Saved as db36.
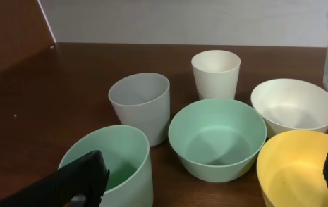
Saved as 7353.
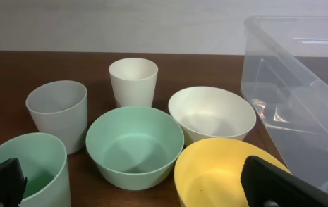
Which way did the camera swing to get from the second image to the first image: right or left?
left
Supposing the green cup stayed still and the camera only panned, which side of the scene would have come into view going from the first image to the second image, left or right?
right
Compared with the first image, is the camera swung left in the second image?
no
